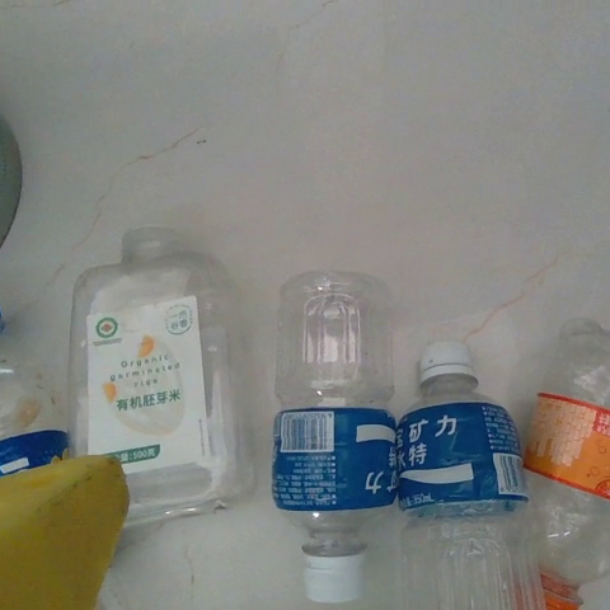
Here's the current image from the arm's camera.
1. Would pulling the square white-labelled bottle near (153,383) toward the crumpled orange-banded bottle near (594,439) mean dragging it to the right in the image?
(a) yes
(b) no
a
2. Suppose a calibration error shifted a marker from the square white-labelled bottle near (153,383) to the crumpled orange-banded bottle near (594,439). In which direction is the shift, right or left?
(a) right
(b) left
a
